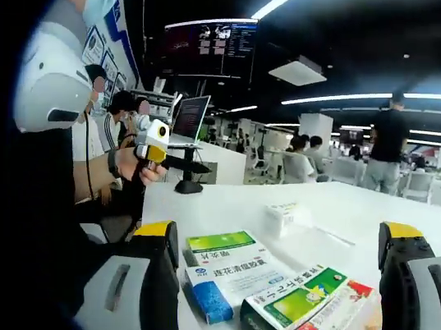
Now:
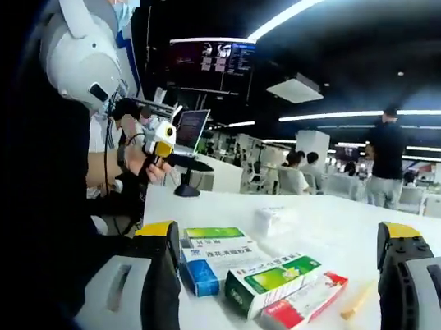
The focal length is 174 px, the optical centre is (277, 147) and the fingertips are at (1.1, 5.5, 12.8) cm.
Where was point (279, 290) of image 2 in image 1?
[304, 316]
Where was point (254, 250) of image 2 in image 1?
[269, 262]
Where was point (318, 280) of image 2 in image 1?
[341, 293]
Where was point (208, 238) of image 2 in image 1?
[214, 250]
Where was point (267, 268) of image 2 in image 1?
[288, 291]
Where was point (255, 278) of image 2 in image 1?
[277, 307]
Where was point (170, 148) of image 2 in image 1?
[163, 151]
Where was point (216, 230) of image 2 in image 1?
[222, 238]
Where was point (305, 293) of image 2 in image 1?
[330, 312]
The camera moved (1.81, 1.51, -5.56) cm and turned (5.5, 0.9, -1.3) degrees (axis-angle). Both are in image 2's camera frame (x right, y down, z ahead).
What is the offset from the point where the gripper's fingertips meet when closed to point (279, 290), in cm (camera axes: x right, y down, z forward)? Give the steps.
In image 1: (304, 316)
Lens distortion: too large to triangulate
Depth ≈ 14.1 cm
Right of the camera ≈ 0.2 cm
Down from the camera ≈ 15.4 cm
Offset = (right, down, depth) − fingertips = (0.2, 15.4, 14.1) − (1.1, 5.5, 12.8) = (-0.9, 9.9, 1.3) cm
Is that point where the fingertips would close? no
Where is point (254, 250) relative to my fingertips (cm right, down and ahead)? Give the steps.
In image 1: (269, 262)
Lens distortion: too large to triangulate
Depth ≈ 25.8 cm
Right of the camera ≈ -3.8 cm
Down from the camera ≈ 17.6 cm
Offset = (right, down, depth) − fingertips = (-3.8, 17.6, 25.8) − (1.1, 5.5, 12.8) = (-4.9, 12.1, 13.0) cm
Is that point where the fingertips would close? no
